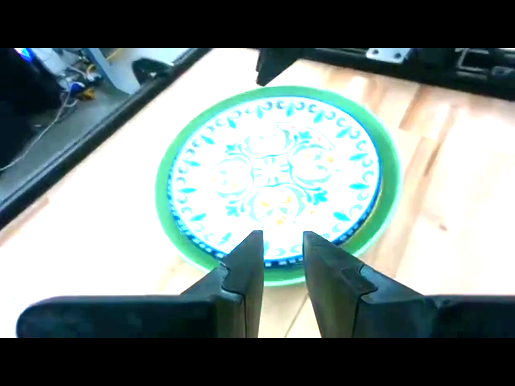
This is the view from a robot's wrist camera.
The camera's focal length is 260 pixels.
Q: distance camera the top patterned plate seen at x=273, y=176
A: About 0.263m
